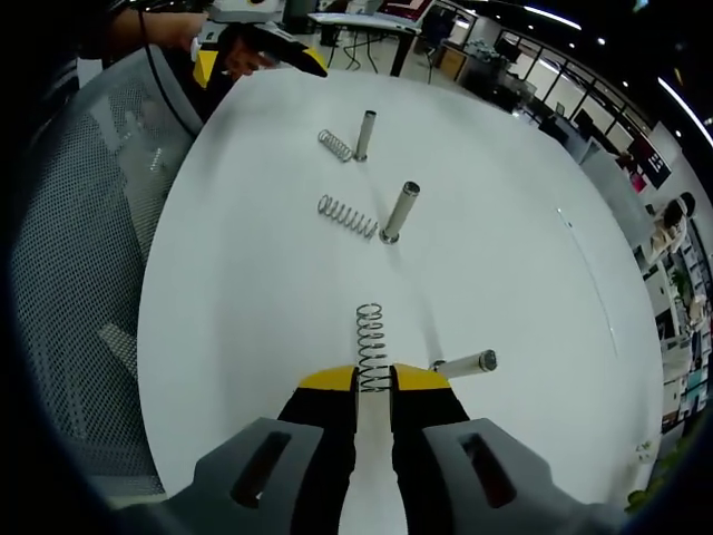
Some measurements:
Nearer to camera: the spot at (215, 242), or the spot at (413, 109)? The spot at (215, 242).
How far is the spot at (368, 247) beyond the spot at (235, 344) as seen from the camera? In millimeters, please. A rough figure will do. Estimated 58 mm.
Is the distance from the camera to the spot at (360, 84) greater than the distance to the spot at (186, 229)? True or false? true
Are the camera and the spot at (244, 337) separated by more than 71 mm? True or false? true
How distant is the spot at (235, 344) from the spot at (215, 242)? In millimeters, please. A rough figure will do. Estimated: 84 mm.
